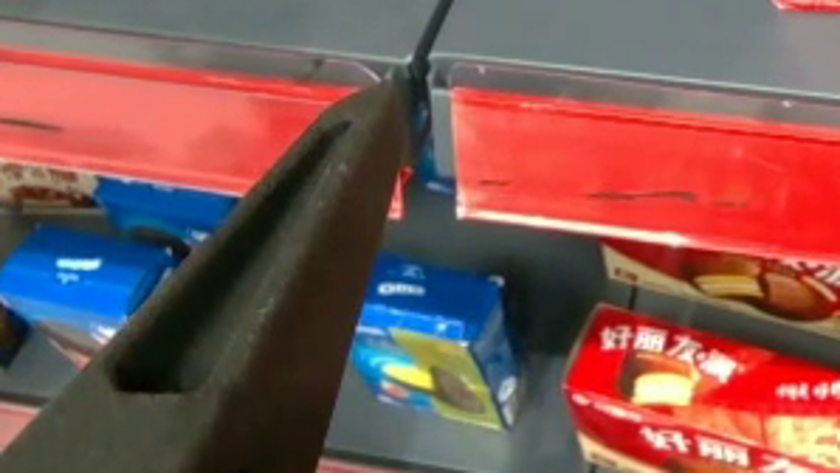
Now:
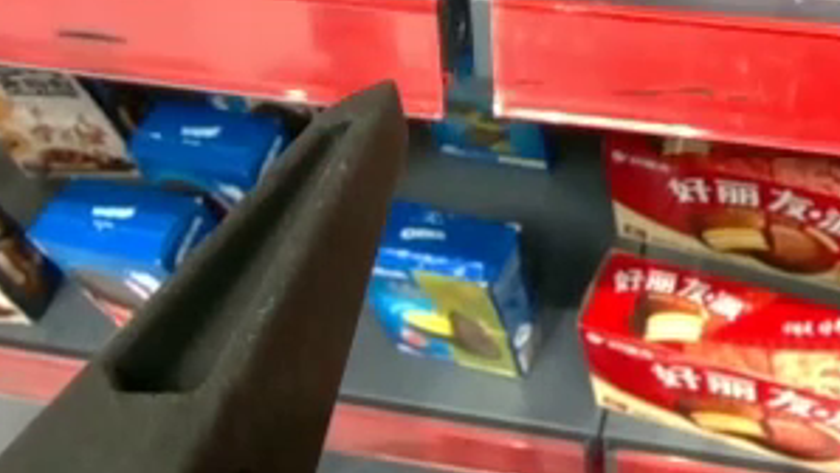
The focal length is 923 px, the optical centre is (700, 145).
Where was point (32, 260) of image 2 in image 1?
out of view
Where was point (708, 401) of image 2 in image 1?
[700, 463]
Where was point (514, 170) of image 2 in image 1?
hidden
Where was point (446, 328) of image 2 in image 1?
[427, 381]
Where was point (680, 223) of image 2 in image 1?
[672, 269]
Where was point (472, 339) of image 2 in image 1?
[454, 393]
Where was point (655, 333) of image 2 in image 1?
[643, 396]
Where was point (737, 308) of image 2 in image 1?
[729, 368]
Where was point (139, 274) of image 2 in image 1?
[105, 328]
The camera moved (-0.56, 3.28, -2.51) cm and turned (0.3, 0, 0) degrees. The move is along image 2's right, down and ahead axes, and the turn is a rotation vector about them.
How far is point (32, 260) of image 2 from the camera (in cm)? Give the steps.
Same point in image 1: out of view, so can't triangulate
Depth ~ 65.9 cm
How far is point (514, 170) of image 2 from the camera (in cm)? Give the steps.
Same point in image 1: hidden, so can't triangulate
Depth ~ 72.7 cm
